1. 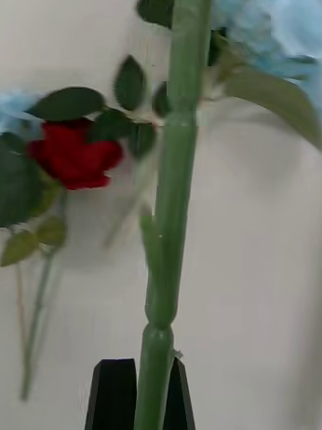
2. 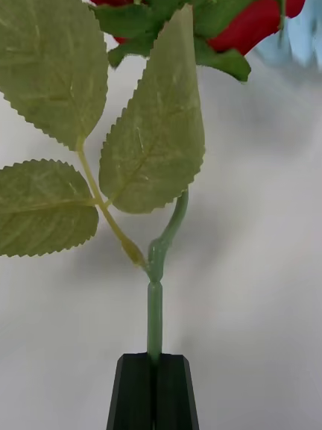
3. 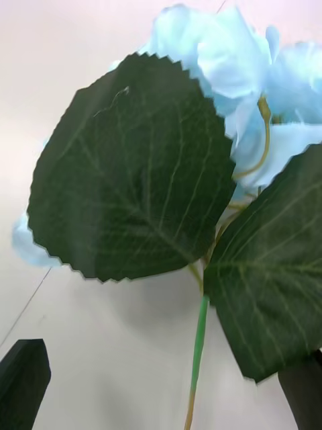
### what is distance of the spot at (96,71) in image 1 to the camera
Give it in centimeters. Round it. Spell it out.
Thirty-eight centimetres

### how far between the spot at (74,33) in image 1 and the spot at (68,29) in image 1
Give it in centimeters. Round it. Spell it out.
One centimetre

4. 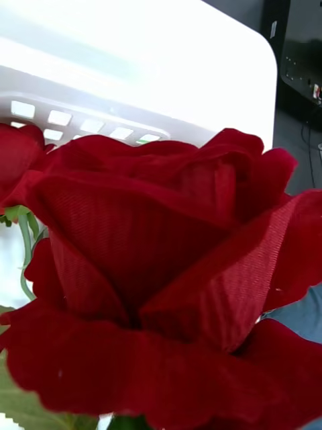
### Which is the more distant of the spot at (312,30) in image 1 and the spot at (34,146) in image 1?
The spot at (34,146) in image 1

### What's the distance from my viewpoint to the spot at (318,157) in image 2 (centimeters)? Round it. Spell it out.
Nineteen centimetres

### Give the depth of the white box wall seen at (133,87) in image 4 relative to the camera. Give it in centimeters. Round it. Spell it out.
Thirty centimetres

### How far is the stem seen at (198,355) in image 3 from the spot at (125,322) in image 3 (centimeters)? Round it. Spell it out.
Five centimetres

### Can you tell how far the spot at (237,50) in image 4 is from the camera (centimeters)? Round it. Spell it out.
Thirty-eight centimetres

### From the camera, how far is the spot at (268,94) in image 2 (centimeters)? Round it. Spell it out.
Twenty centimetres

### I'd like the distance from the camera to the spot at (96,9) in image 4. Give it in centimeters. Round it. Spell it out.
Twenty-eight centimetres

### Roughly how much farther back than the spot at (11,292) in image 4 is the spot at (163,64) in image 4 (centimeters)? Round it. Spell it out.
Seven centimetres

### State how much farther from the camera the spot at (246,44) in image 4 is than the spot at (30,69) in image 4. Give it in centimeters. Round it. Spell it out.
Fourteen centimetres

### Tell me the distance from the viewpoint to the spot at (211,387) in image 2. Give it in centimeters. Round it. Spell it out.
Fifteen centimetres

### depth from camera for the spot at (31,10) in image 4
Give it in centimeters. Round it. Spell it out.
Twenty-five centimetres

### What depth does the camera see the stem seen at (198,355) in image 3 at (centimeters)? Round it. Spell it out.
Fourteen centimetres

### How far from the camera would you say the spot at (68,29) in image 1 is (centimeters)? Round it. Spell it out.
Thirty-nine centimetres

